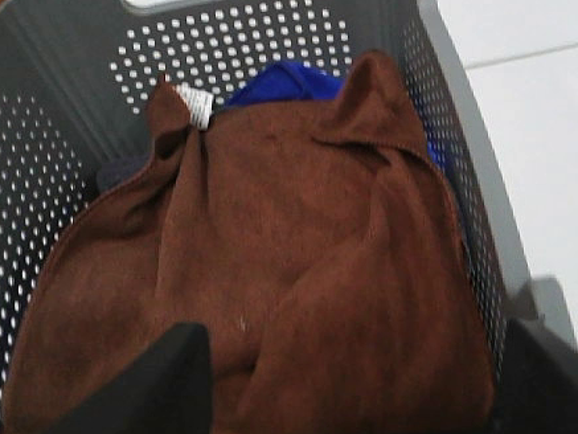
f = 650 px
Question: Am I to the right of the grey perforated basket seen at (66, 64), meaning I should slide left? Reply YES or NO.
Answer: YES

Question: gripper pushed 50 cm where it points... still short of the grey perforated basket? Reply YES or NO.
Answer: NO

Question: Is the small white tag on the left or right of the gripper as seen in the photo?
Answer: left

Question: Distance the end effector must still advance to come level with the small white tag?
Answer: 35.9 cm

